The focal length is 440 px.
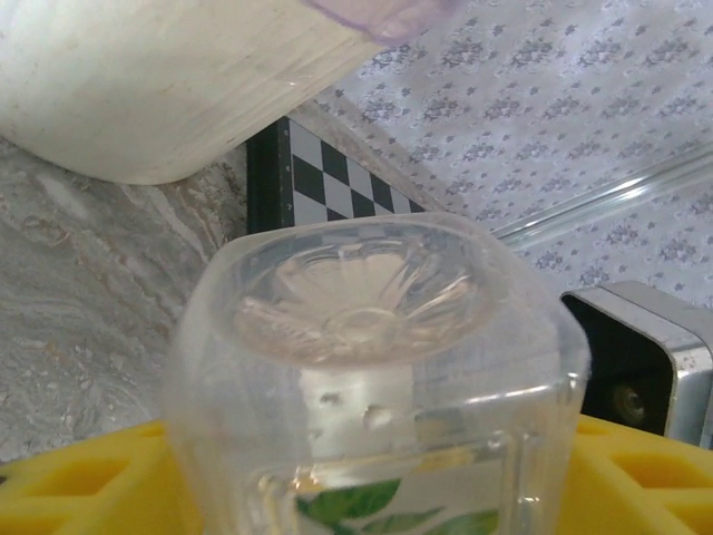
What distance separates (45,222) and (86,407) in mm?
107

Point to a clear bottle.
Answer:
[374,368]

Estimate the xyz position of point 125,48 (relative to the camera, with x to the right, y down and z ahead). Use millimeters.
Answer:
(-104, -97, 191)

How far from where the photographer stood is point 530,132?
0.650 m

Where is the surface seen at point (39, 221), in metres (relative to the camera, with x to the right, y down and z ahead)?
(-0.182, -0.027, 0.244)

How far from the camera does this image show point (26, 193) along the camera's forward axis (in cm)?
24.3

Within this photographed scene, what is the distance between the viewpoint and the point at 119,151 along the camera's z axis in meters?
0.251

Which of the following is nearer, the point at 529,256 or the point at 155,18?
the point at 155,18

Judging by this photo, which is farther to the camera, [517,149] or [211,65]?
[517,149]

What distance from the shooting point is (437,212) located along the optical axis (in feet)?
2.466

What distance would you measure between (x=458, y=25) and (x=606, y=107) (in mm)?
273

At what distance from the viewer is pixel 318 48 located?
0.202m

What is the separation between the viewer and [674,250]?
2.310ft

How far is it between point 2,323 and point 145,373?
76 millimetres

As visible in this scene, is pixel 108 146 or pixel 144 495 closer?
pixel 144 495

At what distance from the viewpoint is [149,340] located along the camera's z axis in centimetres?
27.1

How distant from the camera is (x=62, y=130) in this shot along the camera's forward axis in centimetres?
23.5
